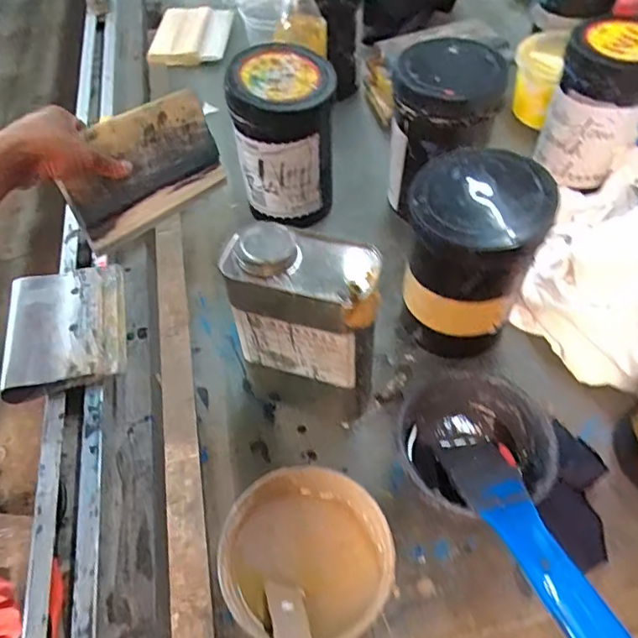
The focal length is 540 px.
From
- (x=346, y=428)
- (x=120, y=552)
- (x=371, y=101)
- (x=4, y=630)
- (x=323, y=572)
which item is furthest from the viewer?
(x=4, y=630)

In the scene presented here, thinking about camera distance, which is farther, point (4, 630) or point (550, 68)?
point (4, 630)

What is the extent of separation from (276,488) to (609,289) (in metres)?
0.36

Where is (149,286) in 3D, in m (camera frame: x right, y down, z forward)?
(-0.201, -0.038, 0.644)

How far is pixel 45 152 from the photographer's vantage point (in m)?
0.45

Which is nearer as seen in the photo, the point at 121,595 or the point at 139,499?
the point at 121,595

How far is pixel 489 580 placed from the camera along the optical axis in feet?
1.35

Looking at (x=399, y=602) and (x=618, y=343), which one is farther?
(x=618, y=343)

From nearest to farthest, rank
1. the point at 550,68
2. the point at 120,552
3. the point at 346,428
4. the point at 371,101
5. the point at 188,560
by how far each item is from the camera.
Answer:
the point at 120,552 → the point at 346,428 → the point at 550,68 → the point at 371,101 → the point at 188,560

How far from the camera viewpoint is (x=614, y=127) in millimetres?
570

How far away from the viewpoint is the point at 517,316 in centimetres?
56.0

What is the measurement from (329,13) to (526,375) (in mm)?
521

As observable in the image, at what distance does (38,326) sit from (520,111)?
65.7 centimetres

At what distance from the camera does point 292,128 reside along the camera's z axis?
0.53 m

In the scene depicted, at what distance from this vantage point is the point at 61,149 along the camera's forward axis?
46.3 centimetres

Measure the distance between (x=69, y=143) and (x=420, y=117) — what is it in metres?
0.33

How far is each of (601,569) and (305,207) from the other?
1.475 ft

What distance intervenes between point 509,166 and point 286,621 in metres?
0.37

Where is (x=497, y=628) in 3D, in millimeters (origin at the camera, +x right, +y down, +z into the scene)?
(130, 226, 396)

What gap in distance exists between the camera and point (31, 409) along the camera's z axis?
4.463 feet

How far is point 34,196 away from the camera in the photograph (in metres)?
1.33

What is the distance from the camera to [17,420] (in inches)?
53.77

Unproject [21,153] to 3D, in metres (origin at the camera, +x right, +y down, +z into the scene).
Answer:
(-0.234, -0.130, 0.427)
